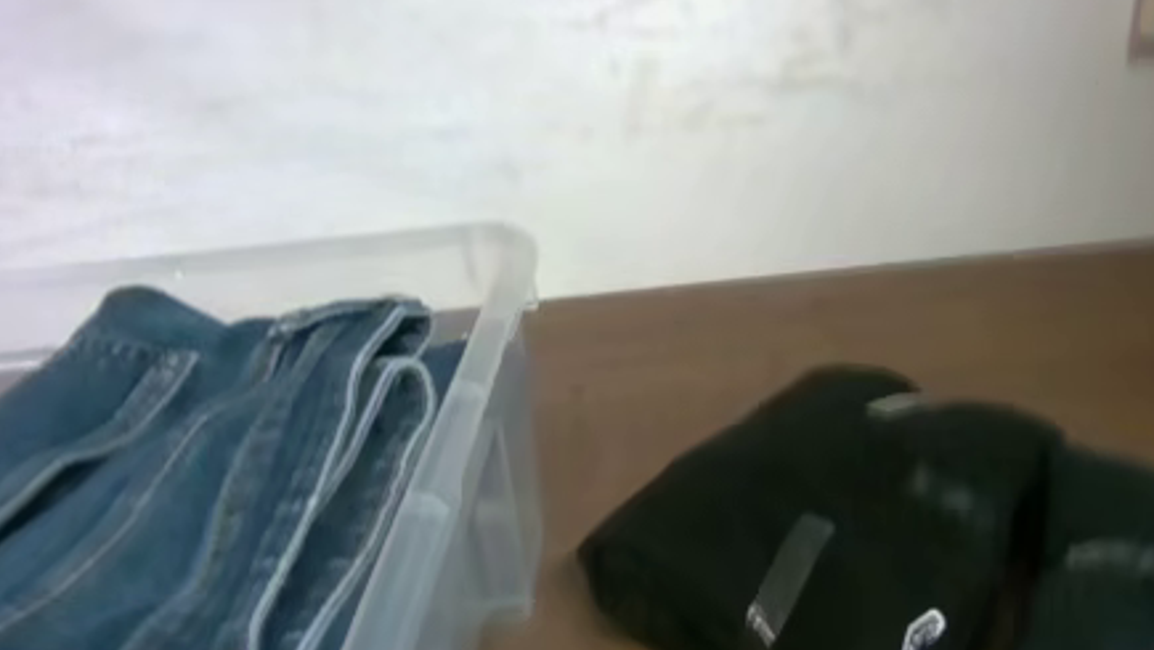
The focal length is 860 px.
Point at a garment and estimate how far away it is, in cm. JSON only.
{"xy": [860, 476], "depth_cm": 32.5}
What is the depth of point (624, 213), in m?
0.60
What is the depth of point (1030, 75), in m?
0.56
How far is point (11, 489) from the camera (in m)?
0.28
